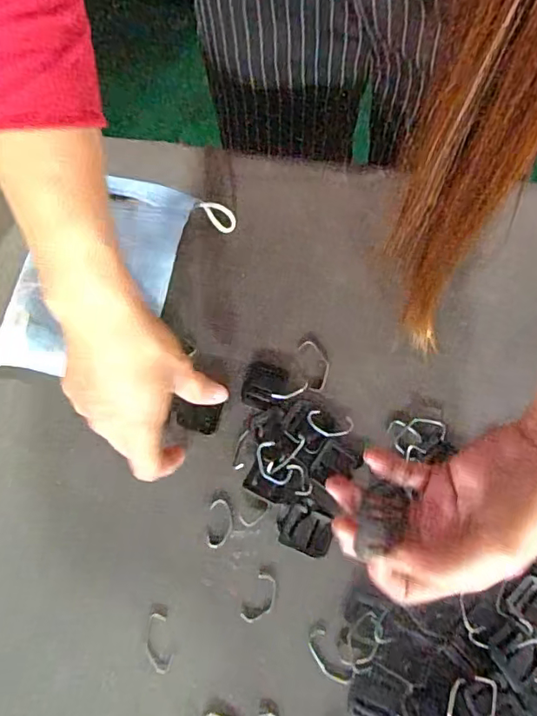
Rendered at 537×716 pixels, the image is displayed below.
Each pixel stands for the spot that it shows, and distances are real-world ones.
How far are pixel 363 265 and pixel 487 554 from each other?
0.245 metres

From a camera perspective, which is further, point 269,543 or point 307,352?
point 307,352

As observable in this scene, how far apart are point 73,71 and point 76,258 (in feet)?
0.298

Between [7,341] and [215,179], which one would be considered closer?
[7,341]

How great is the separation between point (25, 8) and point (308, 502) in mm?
320

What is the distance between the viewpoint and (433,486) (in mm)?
307

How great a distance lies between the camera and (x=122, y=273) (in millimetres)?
295

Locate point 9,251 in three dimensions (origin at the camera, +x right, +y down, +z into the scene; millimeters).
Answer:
(-211, -87, 436)

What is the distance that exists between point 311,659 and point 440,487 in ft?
0.489

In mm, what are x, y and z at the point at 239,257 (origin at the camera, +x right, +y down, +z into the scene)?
(-24, -81, 433)

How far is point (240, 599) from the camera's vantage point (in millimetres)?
363

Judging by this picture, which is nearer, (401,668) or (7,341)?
(401,668)

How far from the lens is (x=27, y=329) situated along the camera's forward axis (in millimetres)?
388

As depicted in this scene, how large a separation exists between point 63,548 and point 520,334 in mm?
373

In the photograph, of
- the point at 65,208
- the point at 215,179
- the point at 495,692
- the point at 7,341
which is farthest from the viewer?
the point at 215,179

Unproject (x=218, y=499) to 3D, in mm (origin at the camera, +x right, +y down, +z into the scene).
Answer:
(-35, 100, 378)

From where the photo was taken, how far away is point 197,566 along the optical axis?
0.370 meters

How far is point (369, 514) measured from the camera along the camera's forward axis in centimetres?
26.4

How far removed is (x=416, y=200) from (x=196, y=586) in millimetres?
307

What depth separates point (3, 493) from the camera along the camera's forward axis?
0.401 metres

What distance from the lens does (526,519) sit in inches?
9.52

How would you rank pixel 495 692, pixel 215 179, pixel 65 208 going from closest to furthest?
pixel 65 208 → pixel 495 692 → pixel 215 179

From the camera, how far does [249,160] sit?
0.450 metres
